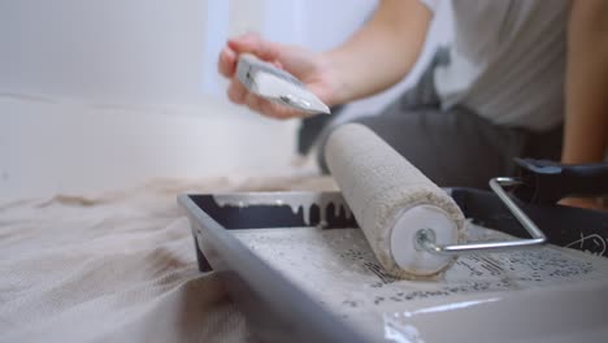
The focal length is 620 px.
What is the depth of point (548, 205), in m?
0.60
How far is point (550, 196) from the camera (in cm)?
58.9
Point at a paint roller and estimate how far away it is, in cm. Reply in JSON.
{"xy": [392, 202], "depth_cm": 51.9}
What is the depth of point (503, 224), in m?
0.65
